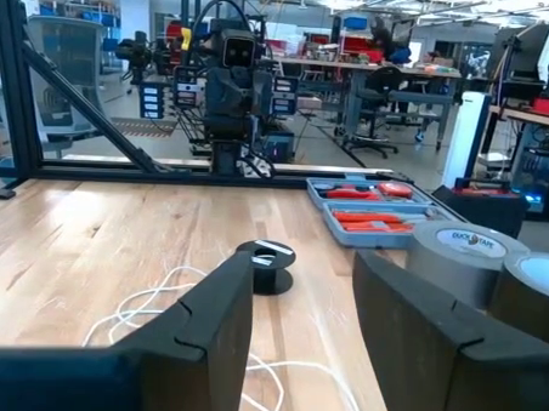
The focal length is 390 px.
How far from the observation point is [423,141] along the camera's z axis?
5.53m

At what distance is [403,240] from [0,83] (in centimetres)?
70.7

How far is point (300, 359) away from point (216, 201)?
1.280 ft

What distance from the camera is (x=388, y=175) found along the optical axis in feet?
2.79

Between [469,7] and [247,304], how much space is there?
573.1cm

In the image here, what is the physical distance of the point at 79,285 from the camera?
0.41 meters

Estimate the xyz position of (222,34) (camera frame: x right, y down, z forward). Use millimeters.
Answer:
(-79, -262, 591)

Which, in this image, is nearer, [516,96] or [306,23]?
[516,96]

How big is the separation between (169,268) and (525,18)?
5.71 m

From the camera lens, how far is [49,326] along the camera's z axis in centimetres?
34.8

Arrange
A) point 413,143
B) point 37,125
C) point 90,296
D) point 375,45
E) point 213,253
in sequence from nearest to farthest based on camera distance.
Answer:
point 90,296 → point 213,253 → point 37,125 → point 375,45 → point 413,143

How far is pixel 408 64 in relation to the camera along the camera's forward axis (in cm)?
481.6

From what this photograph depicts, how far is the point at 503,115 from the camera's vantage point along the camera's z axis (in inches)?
133.65

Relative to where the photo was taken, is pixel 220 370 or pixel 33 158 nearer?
pixel 220 370

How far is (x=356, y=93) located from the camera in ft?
16.20

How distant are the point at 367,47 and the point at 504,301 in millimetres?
4889

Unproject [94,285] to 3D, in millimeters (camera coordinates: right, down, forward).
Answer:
(-194, 86, 414)

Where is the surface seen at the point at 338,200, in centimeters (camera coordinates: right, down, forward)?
(10.7, -0.8, 66.2)

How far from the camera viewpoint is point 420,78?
478.4cm

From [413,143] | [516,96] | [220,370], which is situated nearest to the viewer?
[220,370]

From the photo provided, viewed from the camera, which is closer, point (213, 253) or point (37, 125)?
point (213, 253)

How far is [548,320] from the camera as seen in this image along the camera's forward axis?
331mm

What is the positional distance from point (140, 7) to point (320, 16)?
2.14 meters
